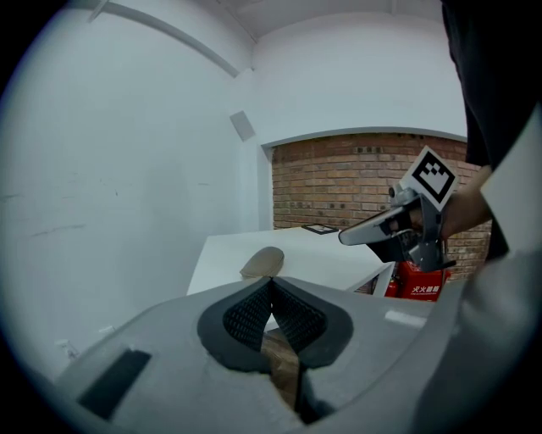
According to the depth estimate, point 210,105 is 68.1 cm from the camera.
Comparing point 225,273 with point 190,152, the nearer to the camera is point 225,273.
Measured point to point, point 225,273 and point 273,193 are 88.5 cm apart.
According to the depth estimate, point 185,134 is 58.4 cm from the camera.
